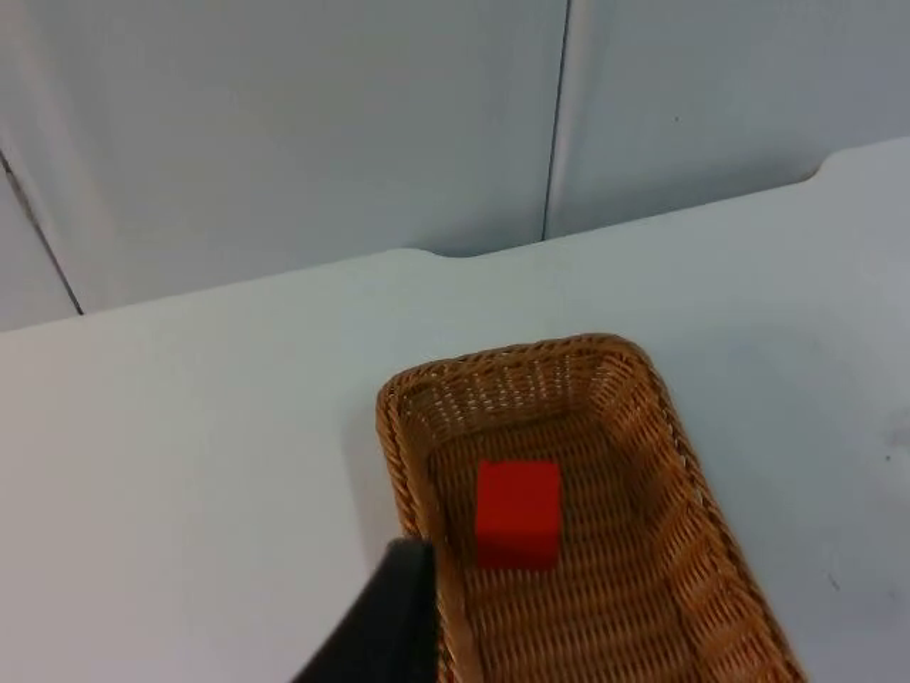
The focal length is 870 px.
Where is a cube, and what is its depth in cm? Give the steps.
Position in the image: (515, 514)
Edge pixels: (518, 460), (518, 569)
Size in pixels = 569 - 460 = 109 px
Real size: about 6.8 cm
Depth = focal length * real size / size in pixels = 870 * 6.8 / 109 = 54.3 cm
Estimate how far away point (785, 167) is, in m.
0.837
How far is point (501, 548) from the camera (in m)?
0.522
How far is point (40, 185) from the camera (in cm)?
59.5
